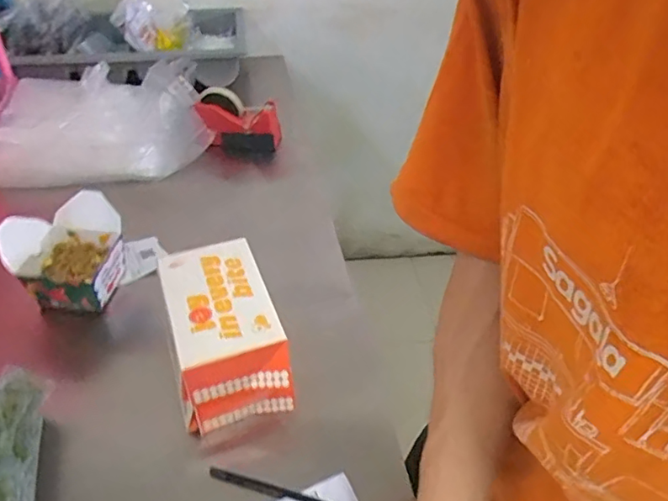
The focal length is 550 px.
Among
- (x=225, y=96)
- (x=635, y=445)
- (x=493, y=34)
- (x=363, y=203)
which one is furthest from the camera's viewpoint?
(x=363, y=203)

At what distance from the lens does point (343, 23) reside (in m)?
1.377

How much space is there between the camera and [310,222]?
1.237 metres

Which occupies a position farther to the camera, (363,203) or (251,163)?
(363,203)

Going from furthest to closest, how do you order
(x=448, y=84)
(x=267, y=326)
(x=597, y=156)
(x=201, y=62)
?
1. (x=201, y=62)
2. (x=267, y=326)
3. (x=448, y=84)
4. (x=597, y=156)

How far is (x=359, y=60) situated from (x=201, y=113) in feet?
1.722

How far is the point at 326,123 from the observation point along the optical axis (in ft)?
4.049

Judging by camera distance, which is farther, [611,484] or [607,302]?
[611,484]

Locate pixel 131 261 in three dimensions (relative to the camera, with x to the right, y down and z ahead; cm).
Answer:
(-28.9, 1.6, 78.5)

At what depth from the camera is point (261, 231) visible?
3.782ft

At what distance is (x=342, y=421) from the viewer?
1.264 m

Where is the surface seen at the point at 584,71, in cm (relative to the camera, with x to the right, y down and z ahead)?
(10.8, -7.7, 23.7)

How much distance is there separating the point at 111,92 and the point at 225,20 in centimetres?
40.3

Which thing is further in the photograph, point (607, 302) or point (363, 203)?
point (363, 203)

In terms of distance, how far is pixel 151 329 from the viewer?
34.55 inches

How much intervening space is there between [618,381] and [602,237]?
0.066 metres

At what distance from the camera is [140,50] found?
117.7 cm

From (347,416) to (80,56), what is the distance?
3.196ft

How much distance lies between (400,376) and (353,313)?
19.2 cm

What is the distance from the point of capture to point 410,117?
4.606ft

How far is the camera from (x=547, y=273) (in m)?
0.294

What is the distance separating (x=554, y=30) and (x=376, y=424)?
3.811 ft

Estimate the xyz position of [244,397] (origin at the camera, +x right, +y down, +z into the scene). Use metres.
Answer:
(-0.097, 0.160, 0.597)
